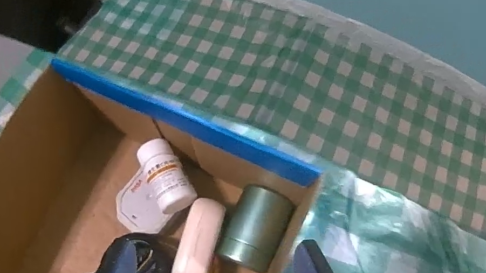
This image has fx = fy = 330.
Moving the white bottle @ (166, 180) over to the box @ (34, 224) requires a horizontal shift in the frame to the left.
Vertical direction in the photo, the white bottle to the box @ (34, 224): down.
